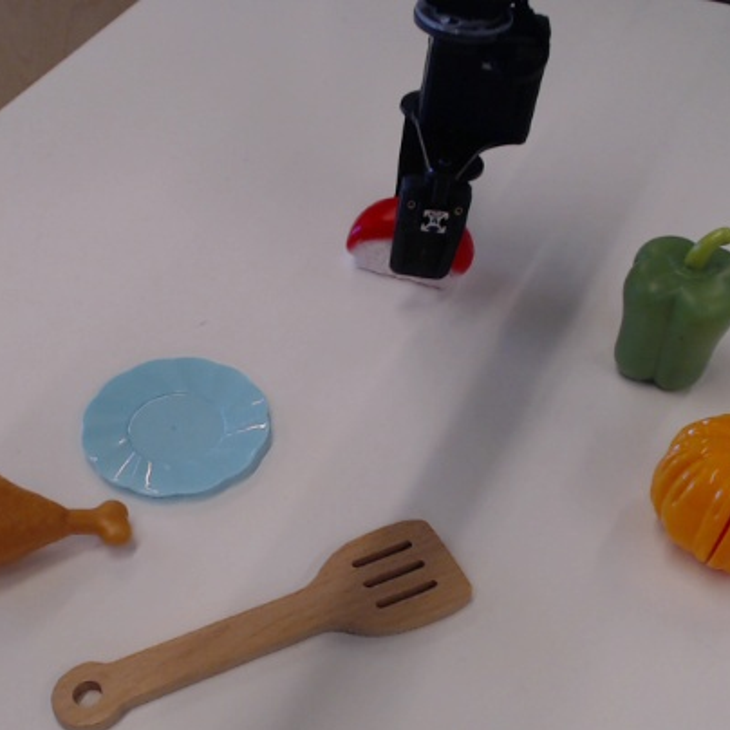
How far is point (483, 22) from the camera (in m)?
0.438
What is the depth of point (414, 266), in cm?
50.4
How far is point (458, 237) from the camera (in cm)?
48.8
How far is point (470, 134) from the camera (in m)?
0.473
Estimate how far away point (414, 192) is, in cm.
46.8
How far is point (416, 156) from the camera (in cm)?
53.2
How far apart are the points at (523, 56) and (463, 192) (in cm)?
5.9
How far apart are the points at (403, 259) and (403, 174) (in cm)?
6.5
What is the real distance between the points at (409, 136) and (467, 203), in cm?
7.4
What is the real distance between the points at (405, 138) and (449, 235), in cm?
6.5
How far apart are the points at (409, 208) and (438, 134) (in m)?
0.033
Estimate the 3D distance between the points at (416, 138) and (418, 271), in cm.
6.9
